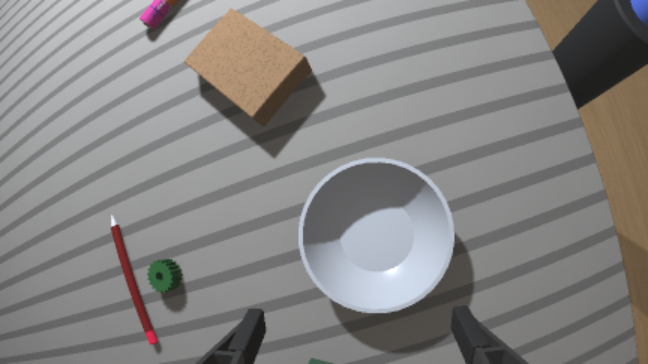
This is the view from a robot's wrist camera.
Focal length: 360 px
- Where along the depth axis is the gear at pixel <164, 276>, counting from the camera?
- 27.0 centimeters.
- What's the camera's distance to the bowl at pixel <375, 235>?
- 25.7 centimeters.
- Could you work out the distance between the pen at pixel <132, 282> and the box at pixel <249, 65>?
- 21.2 centimeters.
